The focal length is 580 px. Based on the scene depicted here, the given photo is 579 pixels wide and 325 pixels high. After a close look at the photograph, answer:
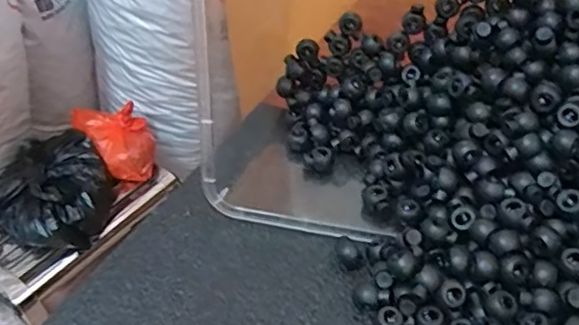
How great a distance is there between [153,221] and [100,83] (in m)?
0.719

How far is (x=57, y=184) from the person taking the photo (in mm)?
796

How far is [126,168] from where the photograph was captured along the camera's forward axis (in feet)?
2.891

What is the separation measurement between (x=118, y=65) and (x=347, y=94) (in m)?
0.557

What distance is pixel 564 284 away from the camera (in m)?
0.320

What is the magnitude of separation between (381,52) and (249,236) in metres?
0.176

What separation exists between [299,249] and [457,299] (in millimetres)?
106

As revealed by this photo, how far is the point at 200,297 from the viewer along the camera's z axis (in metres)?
0.360

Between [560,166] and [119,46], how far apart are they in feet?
2.200

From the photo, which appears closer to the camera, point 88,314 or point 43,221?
point 88,314

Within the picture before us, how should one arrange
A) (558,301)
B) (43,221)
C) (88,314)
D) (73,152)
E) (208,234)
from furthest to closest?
(73,152) > (43,221) > (208,234) > (88,314) > (558,301)

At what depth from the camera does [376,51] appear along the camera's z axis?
452mm

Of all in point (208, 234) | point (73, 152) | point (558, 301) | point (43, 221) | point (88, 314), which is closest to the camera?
point (558, 301)

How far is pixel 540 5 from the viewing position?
389mm

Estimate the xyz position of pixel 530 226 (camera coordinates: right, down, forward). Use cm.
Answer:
(13.9, 3.7, 33.7)

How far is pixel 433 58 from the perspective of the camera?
426 mm

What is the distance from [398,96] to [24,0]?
67.0 cm

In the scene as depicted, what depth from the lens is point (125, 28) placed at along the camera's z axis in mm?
810

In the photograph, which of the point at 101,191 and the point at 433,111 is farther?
the point at 101,191

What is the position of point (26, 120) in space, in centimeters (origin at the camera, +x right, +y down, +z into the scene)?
(-40.0, -6.4, 88.7)

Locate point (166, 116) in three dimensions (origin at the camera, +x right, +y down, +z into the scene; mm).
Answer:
(-197, -74, 935)

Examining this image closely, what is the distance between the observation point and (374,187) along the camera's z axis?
0.399m

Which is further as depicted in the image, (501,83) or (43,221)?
(43,221)
